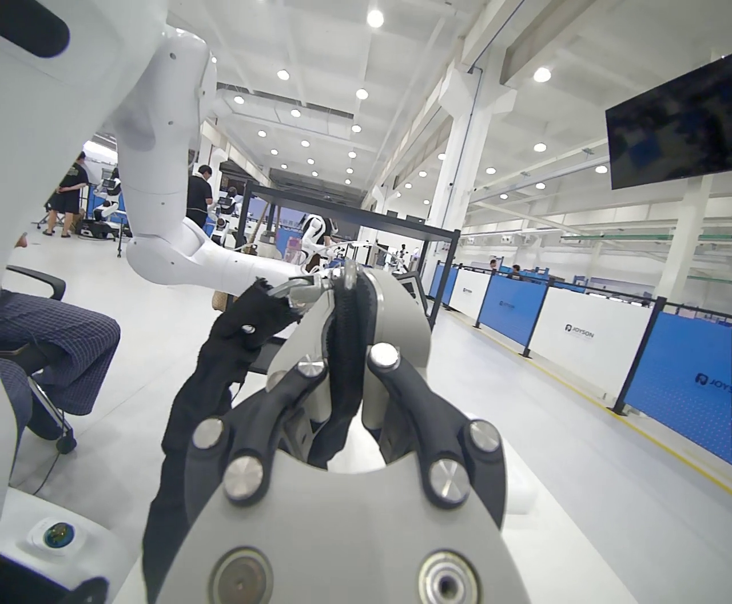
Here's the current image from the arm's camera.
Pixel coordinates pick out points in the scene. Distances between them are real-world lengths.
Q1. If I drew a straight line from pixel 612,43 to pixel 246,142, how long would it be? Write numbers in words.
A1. Six hundred five centimetres.

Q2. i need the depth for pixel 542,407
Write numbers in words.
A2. Two hundred thirty-three centimetres.

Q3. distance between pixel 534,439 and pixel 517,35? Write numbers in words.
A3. Three hundred ninety-one centimetres.

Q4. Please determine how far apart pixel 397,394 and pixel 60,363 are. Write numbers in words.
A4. One hundred ten centimetres.

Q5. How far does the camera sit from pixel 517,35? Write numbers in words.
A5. Two hundred sixty-six centimetres.

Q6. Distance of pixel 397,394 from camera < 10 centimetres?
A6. Yes.

